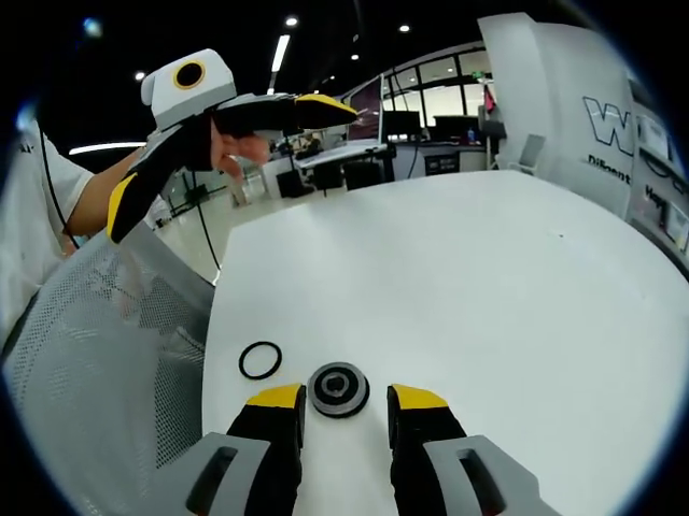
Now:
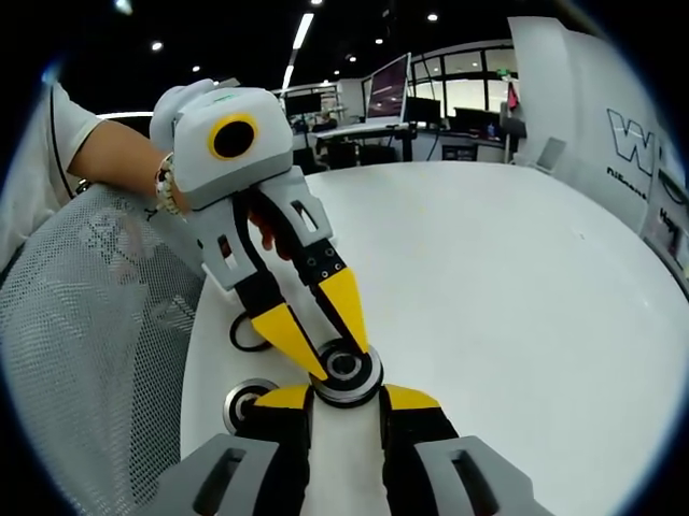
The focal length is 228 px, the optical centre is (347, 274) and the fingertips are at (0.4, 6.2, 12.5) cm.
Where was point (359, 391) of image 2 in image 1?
[350, 404]
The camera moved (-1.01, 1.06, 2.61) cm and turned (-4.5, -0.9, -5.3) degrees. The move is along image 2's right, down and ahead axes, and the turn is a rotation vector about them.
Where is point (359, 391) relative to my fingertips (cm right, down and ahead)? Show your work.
Match in image 1: (350, 404)
Lens distortion: too large to triangulate
Depth by eye ~ 10.9 cm
Right of the camera ~ 0.6 cm
Down from the camera ~ 6.2 cm
Offset = (right, down, depth) - fingertips = (0.6, 6.2, 10.9) - (0.4, 6.2, 12.5) = (0.2, 0.0, -1.6) cm
If I closed now, would that point be between the fingertips? yes
